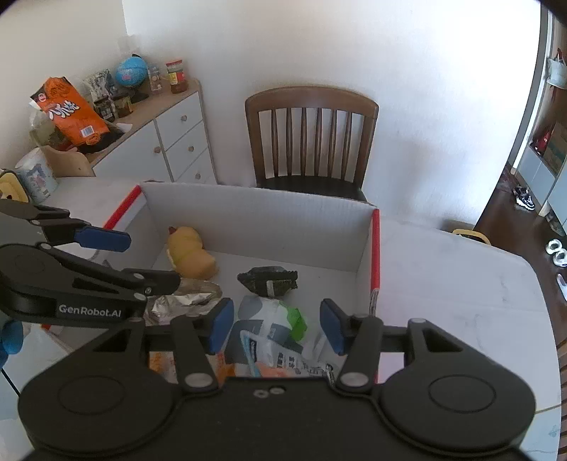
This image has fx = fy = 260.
In a top-bottom mirrored copy of this photo, which side shows the yellow duck toy, left or right?

Left.

Would cropping away the right half of the photo leave the yellow duck toy in it?

Yes.

Supposing the image were spun a quarter turn twice, would the dark crumpled packet at (268, 280) lie to the right or left of the silver foil packet at (181, 300)?

Left.

Imagine walking toward the camera from a point far beyond both objects along its line of sight. Which would you reach first, the silver foil packet at (181, 300) or the globe?

The globe.

